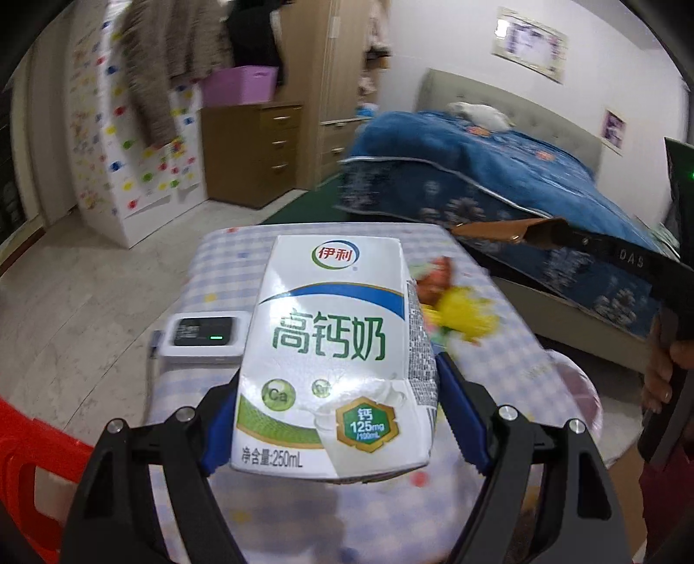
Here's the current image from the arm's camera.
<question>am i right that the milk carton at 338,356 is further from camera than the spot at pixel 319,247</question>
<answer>No</answer>
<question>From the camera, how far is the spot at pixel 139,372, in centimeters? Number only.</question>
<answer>61.4</answer>
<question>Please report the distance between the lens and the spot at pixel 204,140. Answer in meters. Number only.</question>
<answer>1.203</answer>
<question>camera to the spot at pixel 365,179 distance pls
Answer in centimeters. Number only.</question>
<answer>61.1</answer>
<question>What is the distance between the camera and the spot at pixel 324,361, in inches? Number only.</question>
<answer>3.7</answer>
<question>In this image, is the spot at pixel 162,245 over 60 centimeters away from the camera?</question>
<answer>Yes</answer>
